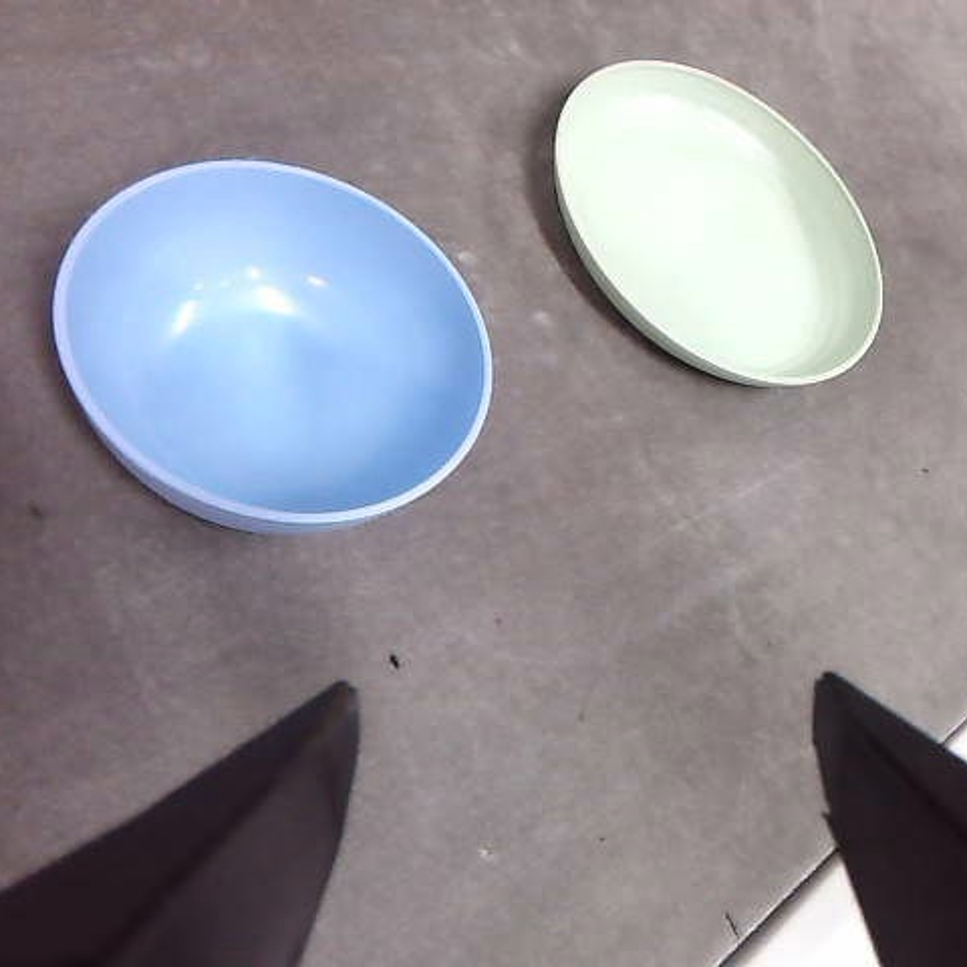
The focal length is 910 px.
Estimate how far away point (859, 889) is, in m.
0.107
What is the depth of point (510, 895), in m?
0.311
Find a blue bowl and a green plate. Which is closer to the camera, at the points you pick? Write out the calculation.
Blue bowl: at (272, 343), depth: about 34.0 cm
Green plate: at (716, 218), depth: about 50.3 cm
Comparison: 34.0 < 50.3
Answer: blue bowl
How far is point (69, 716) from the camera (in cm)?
27.4
